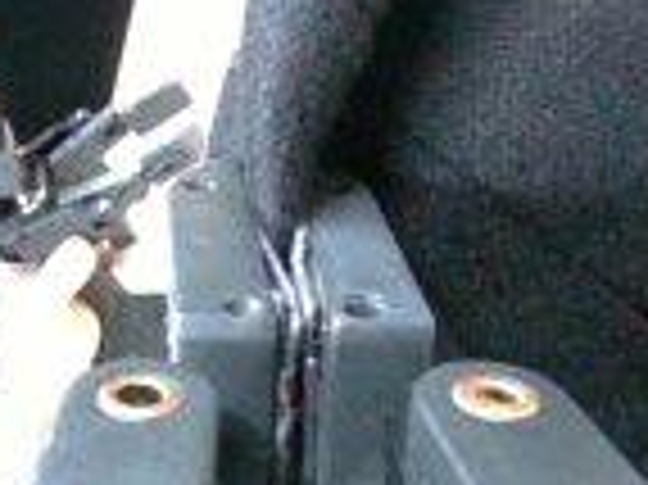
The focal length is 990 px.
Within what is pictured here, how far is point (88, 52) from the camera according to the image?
1.369 meters

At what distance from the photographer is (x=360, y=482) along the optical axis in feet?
0.287

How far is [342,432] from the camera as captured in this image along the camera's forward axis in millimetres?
86

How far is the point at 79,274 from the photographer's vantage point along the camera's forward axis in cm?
52.4

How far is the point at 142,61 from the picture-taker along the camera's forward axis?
0.799 m
